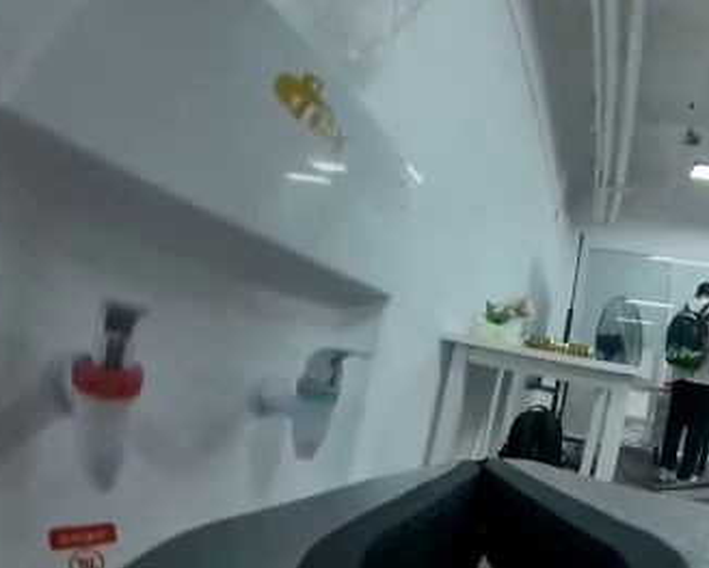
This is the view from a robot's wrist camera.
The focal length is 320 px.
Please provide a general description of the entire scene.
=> A white water dispenser with two taps, one marked in red, fills the left side of the view, while the dark jaws of a gripper are visible at the bottom. On the right, a white table holds a flower arrangement and several golden items, with a black bag beneath it. Further back, a person wearing a backpack stands in a white-walled room with pipes running along the ceiling.
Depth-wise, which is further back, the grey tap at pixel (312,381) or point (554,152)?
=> point (554,152)
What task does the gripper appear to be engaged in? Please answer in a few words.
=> Approaching a water dispenser
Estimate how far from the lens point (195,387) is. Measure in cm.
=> 18.2
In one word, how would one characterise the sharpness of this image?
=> Blurry
